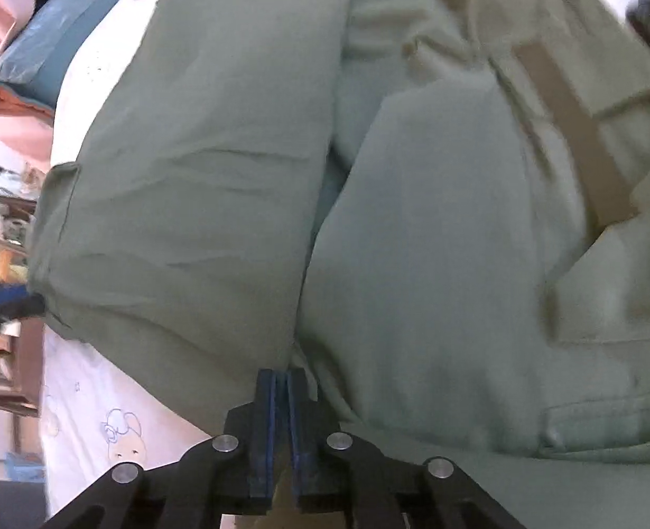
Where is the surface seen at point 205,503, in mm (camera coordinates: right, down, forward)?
(-24, 51, 53)

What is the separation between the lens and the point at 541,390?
0.372 feet

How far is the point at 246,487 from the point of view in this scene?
0.209 feet

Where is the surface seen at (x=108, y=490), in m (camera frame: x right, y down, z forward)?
(-0.049, 0.052, 0.049)

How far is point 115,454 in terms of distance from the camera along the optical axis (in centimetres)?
19.4

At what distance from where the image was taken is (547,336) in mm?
120

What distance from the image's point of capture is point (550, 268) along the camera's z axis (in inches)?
4.93

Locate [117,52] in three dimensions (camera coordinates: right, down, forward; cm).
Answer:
(-23.4, -26.8, 27.2)

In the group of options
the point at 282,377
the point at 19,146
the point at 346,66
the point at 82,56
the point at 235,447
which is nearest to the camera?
the point at 235,447

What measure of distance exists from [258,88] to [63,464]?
1.339 ft

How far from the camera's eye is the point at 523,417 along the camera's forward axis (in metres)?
0.113

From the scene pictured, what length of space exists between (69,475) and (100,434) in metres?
0.105

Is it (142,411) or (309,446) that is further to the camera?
(142,411)

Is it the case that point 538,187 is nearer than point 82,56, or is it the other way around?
point 538,187

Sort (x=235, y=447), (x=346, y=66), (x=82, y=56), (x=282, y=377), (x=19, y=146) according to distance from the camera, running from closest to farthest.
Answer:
(x=235, y=447)
(x=282, y=377)
(x=346, y=66)
(x=82, y=56)
(x=19, y=146)

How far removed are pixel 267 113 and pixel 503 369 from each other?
0.590 ft

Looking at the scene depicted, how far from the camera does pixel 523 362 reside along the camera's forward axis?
0.397 ft

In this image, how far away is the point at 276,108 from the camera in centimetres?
17.5

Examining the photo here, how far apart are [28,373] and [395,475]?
0.679m

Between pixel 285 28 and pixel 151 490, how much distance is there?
0.810 ft

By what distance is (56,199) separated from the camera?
0.216 m

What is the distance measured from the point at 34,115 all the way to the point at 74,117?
0.084 metres

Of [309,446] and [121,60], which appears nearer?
[309,446]
